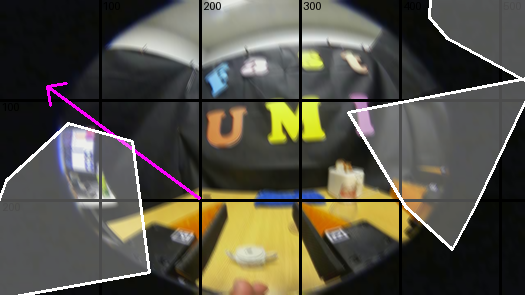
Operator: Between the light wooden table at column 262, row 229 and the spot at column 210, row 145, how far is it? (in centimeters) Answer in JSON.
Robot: {"answer_cm": 69.3}
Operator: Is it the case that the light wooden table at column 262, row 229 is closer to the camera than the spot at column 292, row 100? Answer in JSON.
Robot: {"answer": true}
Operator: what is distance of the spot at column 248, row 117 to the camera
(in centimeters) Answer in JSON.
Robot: {"answer_cm": 81.9}
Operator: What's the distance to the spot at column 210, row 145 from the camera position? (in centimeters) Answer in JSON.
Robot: {"answer_cm": 84.9}
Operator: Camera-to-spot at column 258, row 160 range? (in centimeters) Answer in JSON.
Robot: {"answer_cm": 75.9}
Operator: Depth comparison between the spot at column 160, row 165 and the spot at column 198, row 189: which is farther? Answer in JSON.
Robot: {"answer": "spot at column 198, row 189"}
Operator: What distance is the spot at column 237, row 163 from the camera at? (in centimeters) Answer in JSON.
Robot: {"answer_cm": 78.4}
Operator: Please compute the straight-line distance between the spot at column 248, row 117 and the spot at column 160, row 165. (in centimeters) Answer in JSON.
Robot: {"answer_cm": 73.2}
